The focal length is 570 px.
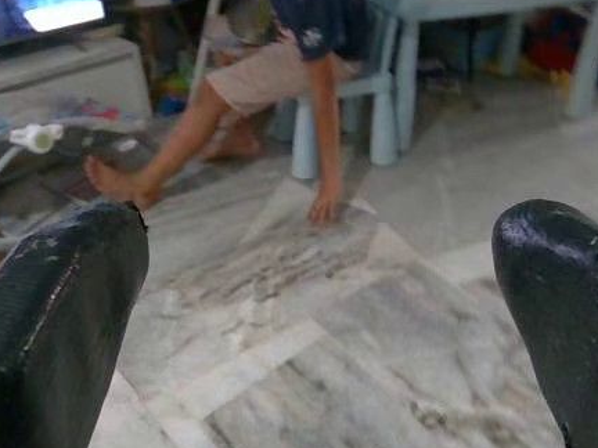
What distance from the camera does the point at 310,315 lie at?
120.3 centimetres

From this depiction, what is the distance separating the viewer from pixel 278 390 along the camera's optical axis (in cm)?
105.5

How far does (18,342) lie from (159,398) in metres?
1.063

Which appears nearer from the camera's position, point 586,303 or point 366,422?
point 586,303

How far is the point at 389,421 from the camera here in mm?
992

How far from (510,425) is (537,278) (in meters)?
1.004

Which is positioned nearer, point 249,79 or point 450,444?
point 450,444

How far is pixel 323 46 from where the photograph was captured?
132.6 centimetres

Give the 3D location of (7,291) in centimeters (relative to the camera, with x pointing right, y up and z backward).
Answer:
(-3.5, -0.8, -6.6)

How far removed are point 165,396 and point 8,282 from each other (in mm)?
1058

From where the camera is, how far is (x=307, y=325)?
1.181m

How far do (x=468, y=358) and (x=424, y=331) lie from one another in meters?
0.103

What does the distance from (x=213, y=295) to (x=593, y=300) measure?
4.022 ft

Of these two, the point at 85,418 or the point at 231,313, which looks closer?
the point at 85,418

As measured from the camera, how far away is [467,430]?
3.187 feet

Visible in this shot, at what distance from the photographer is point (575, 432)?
0.266 feet

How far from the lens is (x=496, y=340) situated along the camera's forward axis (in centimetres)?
112.9

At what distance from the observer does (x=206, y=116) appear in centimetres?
149.1

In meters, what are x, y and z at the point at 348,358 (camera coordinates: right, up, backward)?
(0.095, -0.261, -1.108)

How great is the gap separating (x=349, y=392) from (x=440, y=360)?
19.2cm

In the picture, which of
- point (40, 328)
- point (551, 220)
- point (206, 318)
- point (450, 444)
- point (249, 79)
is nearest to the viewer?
point (40, 328)

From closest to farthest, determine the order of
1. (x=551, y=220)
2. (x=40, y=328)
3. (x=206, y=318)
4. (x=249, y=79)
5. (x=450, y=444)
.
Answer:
(x=40, y=328) < (x=551, y=220) < (x=450, y=444) < (x=206, y=318) < (x=249, y=79)

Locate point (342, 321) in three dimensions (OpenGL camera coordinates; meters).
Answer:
(0.091, -0.203, -1.188)
